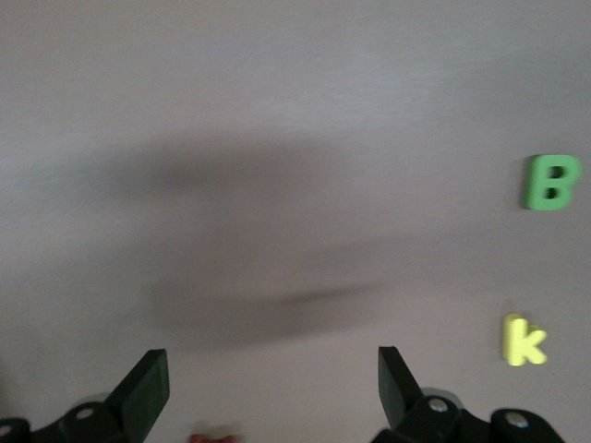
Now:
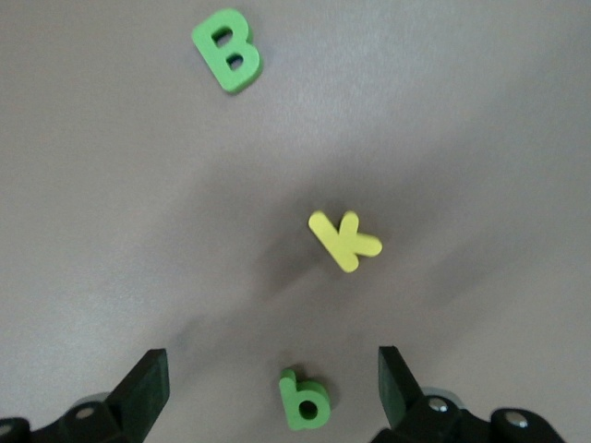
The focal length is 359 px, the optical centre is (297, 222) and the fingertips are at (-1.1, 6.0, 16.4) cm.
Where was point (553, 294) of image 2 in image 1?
out of view
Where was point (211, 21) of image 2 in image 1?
[555, 158]
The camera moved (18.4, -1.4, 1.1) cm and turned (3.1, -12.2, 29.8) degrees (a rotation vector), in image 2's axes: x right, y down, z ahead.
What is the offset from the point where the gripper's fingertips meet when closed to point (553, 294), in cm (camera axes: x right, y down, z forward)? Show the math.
Match in image 1: out of view, so can't triangulate
Estimated depth ~ 17.5 cm
Right of the camera ~ 12.7 cm
Down from the camera ~ 3.6 cm
Offset = (right, down, depth) - fingertips = (12.7, 3.6, 17.5) - (-1.1, 6.0, 16.4) = (13.8, -2.4, 1.1) cm
Between the fingers? no
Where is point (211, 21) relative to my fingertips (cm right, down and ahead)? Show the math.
Match in image 1: (555, 158)
Lens distortion: small
Without the rotation = (555, 158) rotated by (-3.1, 12.2, -29.8) degrees = (605, 7)
Shift in x = 605 - 211 = 394 px
Pixels from centre = 605 - 297 = 308 px
Depth = (focal length * move right - pixels from centre * move ahead) / shift = (359 * 18.4 - 308 * 1.1) / 394 = (6605.6 - 338.8) / 394 = 6266.8 / 394 = 15.9 cm
Right of the camera = (x - centre x) * depth / focal length = (211 - 297) * 15.9 / 359 = -3.8 cm
Down from the camera = (y - centre y) * depth / focal length = (21 - 222) * 15.9 / 359 = -8.9 cm
Offset = (right, down, depth) - fingertips = (-3.8, -8.9, 15.9) - (-1.1, 6.0, 16.4) = (-2.7, -14.9, -0.5) cm
Between the fingers? no
